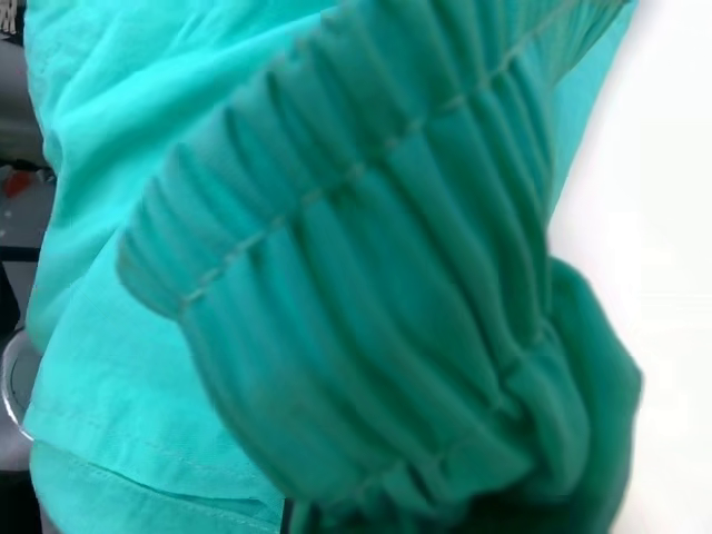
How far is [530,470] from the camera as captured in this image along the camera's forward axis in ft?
0.289

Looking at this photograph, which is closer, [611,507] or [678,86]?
[611,507]

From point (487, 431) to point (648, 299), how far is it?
0.123 m

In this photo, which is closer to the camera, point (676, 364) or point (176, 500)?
point (176, 500)

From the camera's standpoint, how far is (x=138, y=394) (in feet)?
0.345

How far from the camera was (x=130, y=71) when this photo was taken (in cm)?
11.5

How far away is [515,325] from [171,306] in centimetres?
7.6

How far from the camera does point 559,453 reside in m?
0.090

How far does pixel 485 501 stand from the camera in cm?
8.5

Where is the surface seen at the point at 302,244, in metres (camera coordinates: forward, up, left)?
(0.091, 0.005, 0.010)

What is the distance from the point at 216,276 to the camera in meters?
0.096

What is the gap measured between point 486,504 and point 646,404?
11.8 cm

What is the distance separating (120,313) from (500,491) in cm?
9.6

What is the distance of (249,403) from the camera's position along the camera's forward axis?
9.2 cm

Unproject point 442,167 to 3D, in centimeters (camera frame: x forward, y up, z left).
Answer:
(9.2, 2.1, -1.9)

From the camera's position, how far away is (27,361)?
272 millimetres

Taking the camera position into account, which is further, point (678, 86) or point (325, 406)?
point (678, 86)

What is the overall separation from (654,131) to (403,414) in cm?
16.8

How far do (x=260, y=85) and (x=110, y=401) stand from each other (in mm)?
82

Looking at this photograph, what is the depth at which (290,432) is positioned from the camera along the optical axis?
0.293 feet

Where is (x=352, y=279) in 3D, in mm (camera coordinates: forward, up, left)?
(88, -3, 0)
